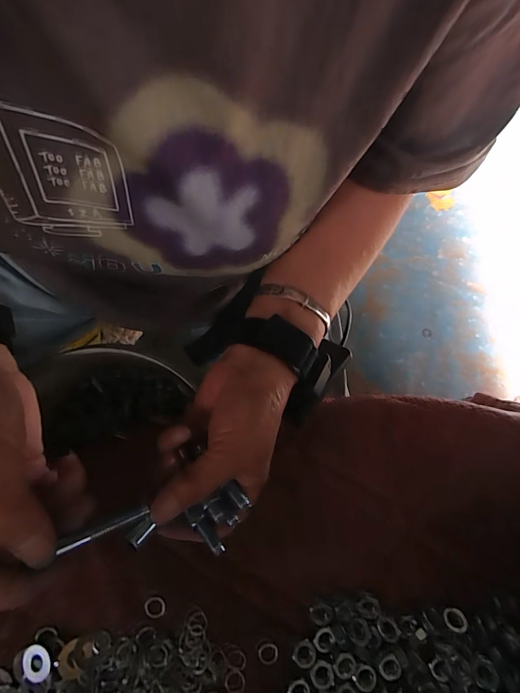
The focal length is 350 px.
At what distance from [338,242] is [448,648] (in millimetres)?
297

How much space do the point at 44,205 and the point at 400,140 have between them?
0.206 metres

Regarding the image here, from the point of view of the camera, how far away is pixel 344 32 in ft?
0.476

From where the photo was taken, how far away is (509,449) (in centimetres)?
27.3

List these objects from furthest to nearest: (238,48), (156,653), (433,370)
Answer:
1. (433,370)
2. (156,653)
3. (238,48)

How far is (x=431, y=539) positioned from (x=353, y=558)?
0.189 ft

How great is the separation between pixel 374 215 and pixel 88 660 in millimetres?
366

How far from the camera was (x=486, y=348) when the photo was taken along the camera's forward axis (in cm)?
82.1

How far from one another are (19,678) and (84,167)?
1.078 feet

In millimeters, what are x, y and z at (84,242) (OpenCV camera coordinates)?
(-106, -63, 213)

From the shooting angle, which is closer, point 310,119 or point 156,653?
point 310,119

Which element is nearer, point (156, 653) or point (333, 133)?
point (333, 133)

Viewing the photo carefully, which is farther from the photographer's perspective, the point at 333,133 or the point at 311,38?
the point at 333,133

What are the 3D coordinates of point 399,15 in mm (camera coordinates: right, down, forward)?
(56, -133, 142)

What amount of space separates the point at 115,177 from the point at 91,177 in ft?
0.039

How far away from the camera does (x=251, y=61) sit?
0.145 meters

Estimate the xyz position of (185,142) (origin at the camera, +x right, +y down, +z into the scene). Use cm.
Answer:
(-3.5, -9.5, 16.6)

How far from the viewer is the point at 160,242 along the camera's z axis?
214 millimetres

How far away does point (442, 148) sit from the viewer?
0.218m

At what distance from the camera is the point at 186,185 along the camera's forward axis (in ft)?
0.588

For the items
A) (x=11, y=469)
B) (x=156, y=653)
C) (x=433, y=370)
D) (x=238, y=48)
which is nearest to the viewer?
(x=238, y=48)

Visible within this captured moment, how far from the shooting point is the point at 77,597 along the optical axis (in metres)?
0.247

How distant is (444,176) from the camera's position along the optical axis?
23.6 cm
